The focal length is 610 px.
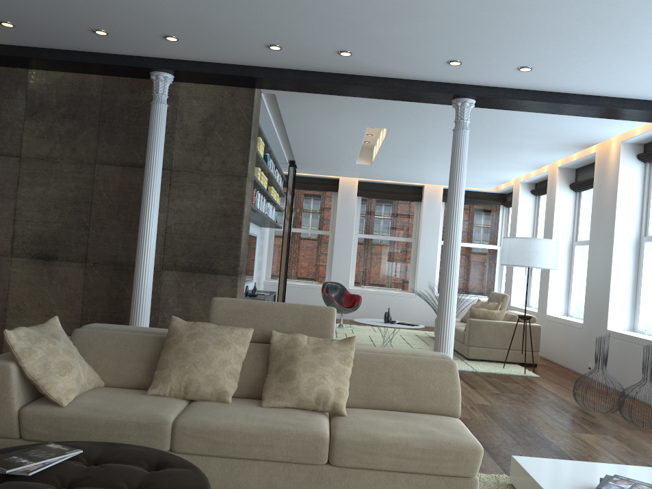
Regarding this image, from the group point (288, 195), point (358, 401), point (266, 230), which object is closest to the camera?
point (358, 401)

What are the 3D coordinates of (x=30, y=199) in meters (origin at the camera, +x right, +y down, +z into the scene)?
(-2.97, -0.45, 6.12)

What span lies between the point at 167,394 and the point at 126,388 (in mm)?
308

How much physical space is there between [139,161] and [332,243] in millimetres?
7428

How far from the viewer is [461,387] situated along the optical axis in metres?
6.47

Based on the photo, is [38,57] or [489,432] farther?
[38,57]

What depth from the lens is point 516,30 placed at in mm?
4361

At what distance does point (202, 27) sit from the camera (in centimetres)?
485

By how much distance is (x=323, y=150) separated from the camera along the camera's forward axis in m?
9.79

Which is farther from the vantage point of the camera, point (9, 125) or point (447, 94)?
point (9, 125)

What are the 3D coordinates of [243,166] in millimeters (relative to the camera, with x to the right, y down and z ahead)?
(-835, -787, 6127)

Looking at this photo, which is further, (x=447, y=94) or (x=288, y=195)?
(x=288, y=195)

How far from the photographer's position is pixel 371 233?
43.5 feet

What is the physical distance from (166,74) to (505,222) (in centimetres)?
924

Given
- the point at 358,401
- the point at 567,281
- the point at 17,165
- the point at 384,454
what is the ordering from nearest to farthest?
1. the point at 384,454
2. the point at 358,401
3. the point at 17,165
4. the point at 567,281

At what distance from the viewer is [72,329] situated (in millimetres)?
6084

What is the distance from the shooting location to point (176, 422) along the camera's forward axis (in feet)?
9.96

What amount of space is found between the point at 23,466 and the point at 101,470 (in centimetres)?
27

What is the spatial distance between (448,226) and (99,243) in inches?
137

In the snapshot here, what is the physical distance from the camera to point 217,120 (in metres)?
6.14

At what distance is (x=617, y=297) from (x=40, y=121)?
688 cm

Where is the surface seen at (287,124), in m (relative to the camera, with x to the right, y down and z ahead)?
(-0.52, -1.61, 8.11)

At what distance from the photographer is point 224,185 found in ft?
20.1
